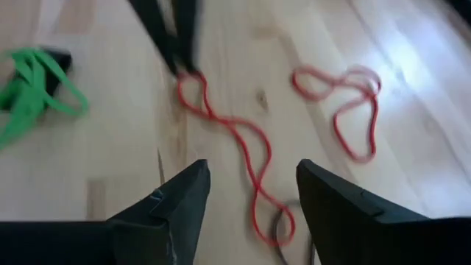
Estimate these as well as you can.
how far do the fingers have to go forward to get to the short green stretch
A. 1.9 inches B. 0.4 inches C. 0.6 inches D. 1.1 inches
A.
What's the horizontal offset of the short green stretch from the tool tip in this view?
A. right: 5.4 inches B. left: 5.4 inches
B.
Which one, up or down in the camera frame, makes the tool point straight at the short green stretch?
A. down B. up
B.
